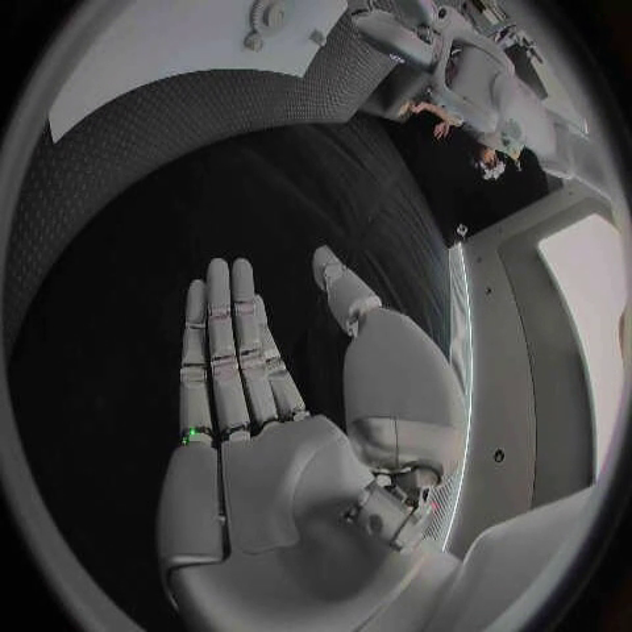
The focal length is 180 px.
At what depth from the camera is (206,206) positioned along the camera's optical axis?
229mm

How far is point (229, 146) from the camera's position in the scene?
0.256 metres

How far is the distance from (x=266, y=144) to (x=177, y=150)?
20.9 cm

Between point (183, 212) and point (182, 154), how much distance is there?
8.3 cm

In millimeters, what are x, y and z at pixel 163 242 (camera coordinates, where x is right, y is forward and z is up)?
(-200, 182, 78)

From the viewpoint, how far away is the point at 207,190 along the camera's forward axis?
23.0 centimetres

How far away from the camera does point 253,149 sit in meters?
0.294

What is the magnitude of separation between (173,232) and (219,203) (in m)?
0.087

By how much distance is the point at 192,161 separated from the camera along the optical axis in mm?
208

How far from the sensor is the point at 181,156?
0.188 metres

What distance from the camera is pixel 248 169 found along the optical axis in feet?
0.939

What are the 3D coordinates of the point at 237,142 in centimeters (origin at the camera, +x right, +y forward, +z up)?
(-14.5, 26.7, 27.2)

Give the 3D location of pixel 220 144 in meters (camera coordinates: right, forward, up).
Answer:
(-0.167, 0.241, 0.252)

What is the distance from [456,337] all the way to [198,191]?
7.923ft

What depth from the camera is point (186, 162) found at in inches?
7.86

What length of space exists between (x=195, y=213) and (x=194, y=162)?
3.13 inches

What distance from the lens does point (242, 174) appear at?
27.8cm
